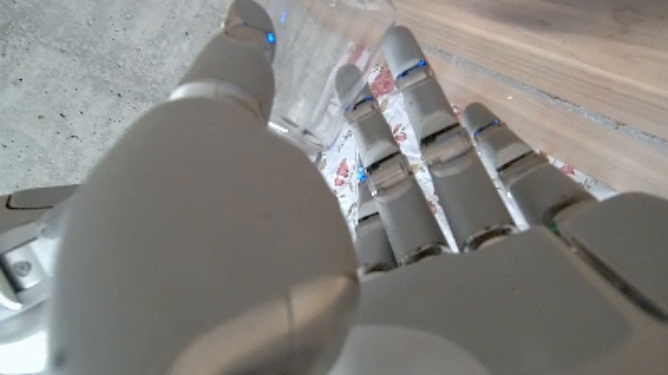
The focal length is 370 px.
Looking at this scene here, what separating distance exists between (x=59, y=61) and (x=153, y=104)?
0.16 m

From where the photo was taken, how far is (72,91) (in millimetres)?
665

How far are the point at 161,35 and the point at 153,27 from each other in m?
0.02

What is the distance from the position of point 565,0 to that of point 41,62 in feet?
2.48

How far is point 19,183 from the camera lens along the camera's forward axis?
2.277 feet

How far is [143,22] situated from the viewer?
0.67m

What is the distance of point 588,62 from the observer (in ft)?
0.59

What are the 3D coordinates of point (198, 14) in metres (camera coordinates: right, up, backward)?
(-0.258, 0.306, -0.711)

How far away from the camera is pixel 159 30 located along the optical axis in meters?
0.69

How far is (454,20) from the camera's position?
24.7 centimetres

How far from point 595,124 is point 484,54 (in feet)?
0.31

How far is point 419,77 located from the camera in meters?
0.14

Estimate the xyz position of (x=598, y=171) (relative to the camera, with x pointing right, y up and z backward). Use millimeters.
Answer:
(302, 17, -410)

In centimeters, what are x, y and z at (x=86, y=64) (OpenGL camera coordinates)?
(-42.7, 19.7, -65.6)

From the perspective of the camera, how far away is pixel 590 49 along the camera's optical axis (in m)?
0.17

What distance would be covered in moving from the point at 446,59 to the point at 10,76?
2.219ft

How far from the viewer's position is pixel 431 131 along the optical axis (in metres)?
0.13
